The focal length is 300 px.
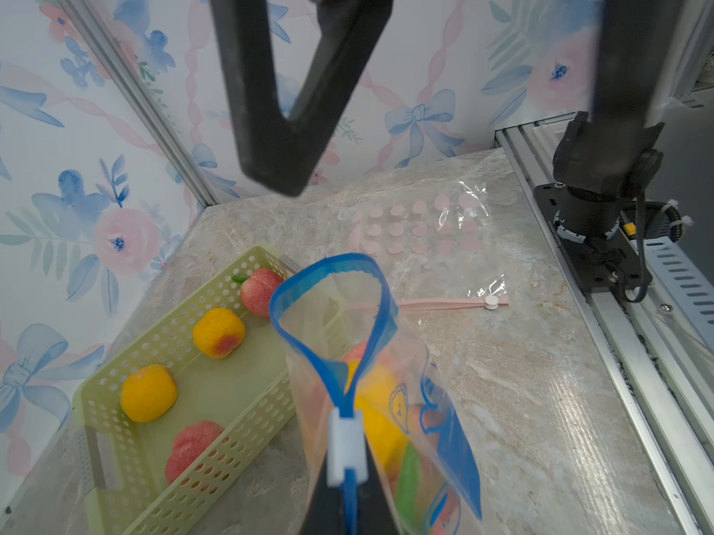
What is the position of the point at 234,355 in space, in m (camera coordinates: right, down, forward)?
(-0.178, 0.121, 0.431)

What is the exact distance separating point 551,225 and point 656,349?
0.603 ft

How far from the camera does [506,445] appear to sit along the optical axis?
0.934 feet

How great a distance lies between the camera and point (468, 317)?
1.243 feet

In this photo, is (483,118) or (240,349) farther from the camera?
(483,118)

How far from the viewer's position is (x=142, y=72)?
0.60m

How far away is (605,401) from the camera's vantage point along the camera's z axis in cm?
28.8

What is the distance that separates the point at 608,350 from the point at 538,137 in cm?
41.9

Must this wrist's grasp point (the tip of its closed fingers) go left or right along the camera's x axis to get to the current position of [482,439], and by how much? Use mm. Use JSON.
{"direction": "right", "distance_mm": 124}

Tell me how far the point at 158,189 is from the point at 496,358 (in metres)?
0.73

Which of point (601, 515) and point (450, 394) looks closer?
point (601, 515)

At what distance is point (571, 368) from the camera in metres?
0.31

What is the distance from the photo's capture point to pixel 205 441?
298mm

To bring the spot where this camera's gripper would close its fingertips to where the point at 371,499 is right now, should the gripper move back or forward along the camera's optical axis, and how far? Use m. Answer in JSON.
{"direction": "back", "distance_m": 0.029}

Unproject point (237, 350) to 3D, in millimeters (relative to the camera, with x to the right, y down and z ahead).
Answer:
(-177, 115, 436)

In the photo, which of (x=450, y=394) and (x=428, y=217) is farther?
(x=428, y=217)

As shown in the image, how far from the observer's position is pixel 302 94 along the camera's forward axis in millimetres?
65

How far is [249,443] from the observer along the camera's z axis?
304mm

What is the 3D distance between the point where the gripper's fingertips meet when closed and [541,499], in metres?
0.26

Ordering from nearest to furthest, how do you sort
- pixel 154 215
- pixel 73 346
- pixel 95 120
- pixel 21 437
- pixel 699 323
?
1. pixel 699 323
2. pixel 21 437
3. pixel 73 346
4. pixel 95 120
5. pixel 154 215

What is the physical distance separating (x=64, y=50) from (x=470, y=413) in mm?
827

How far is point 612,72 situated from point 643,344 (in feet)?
0.82

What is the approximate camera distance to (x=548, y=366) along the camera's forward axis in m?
0.32

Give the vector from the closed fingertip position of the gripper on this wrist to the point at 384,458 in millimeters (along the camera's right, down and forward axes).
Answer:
(11, 6, 1)

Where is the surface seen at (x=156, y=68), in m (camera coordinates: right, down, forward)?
(-0.405, -0.376, 0.600)

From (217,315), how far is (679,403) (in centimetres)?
51.4

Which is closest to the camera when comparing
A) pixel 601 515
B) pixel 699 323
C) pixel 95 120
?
pixel 601 515
